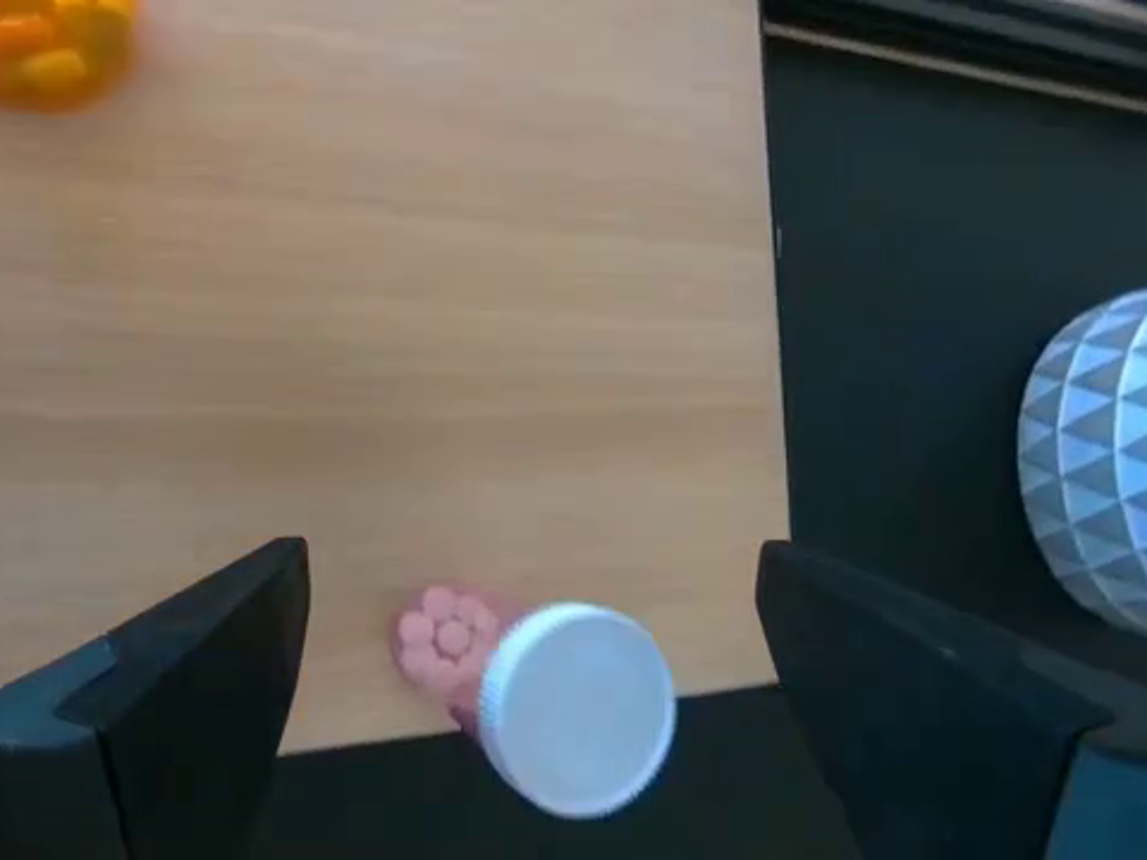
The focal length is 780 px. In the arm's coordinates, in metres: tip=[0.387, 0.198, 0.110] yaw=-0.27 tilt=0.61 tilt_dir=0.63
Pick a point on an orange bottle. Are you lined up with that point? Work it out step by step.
Orange bottle: at (27, 51)
Going straight down, the gripper lands at: (416, 558)
Error right in the picture ~ -0.073 m
Error up in the picture ~ 0.086 m
Picture right, in the arm's axes = (cos(yaw), sin(yaw)) = (cos(-0.27), sin(-0.27)) = (0.964, -0.267)
Picture up, in the arm's axes = (-sin(yaw), cos(yaw)) = (0.267, 0.964)
Move = error right * picture right + error up * picture up = -0.073 * (0.964, -0.267) + 0.086 * (0.267, 0.964) = (-0.047, 0.102) m
Target = tip + move = (0.387, 0.198) + (-0.047, 0.102) = (0.340, 0.300) m
Length of the move = sqrt((-0.047)**2 + 0.102**2) = 0.112 m
Lined up (within 0.02 m)? 0.112 >= 0.02, so no
